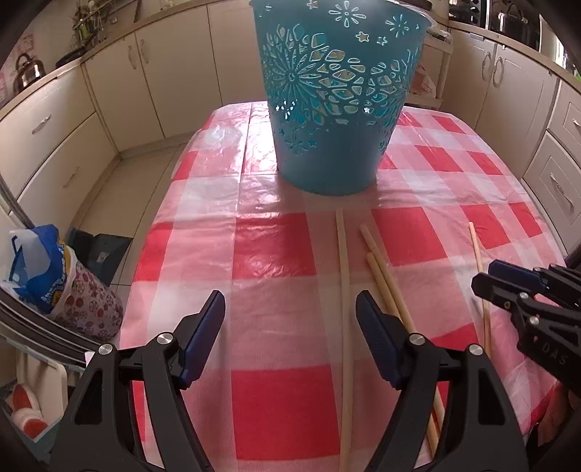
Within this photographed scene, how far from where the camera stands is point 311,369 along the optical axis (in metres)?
0.106

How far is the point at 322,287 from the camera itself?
138mm

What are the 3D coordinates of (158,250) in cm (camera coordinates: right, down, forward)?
(-10.2, 1.1, 15.4)

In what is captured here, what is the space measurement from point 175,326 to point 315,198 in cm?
14.5

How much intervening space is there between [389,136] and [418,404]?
17.8 centimetres

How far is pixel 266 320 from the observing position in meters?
0.124

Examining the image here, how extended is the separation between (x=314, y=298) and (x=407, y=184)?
0.151m

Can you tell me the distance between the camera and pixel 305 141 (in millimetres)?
150

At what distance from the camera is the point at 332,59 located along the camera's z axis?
0.303ft

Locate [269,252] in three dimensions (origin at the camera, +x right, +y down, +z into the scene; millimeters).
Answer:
(-13, 11, 154)

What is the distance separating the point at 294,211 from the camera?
178mm

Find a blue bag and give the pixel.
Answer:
(40,269)

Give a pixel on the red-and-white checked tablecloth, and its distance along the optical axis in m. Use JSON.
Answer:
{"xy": [276, 247], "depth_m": 0.157}

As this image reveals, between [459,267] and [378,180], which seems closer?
[459,267]

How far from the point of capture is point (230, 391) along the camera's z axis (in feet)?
0.318

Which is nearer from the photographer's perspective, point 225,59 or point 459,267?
point 459,267

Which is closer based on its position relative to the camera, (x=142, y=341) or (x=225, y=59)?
(x=142, y=341)

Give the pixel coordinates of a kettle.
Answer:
[27,71]

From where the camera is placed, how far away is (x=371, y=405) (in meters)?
0.090

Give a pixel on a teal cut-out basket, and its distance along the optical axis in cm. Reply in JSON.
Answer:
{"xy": [334, 94], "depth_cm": 11.2}

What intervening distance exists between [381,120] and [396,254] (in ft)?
0.317
